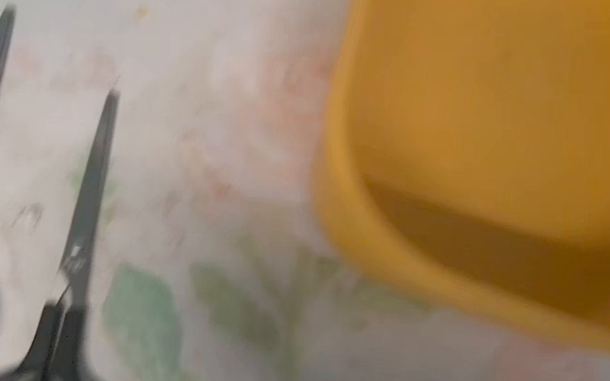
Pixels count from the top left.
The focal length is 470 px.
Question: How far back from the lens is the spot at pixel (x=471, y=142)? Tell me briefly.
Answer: Depth: 9.4 in.

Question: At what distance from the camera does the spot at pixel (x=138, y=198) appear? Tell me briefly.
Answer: About 7.7 in from the camera.

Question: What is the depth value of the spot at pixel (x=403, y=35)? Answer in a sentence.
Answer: The camera is 9.7 in from the spot at pixel (x=403, y=35).

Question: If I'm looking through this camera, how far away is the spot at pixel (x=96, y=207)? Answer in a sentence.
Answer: The depth is 7.5 in.

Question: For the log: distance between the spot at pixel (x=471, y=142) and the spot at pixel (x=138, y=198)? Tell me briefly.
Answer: Estimated: 5.8 in.

